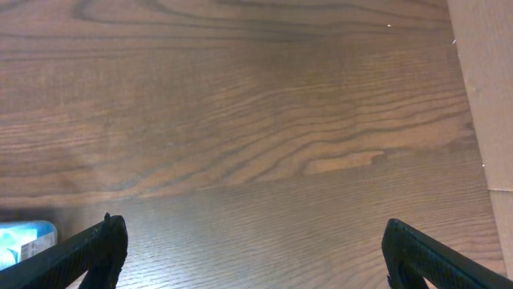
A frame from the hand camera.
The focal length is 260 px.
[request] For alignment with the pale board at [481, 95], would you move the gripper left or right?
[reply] right
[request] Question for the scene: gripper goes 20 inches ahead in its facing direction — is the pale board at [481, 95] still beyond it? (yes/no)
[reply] no
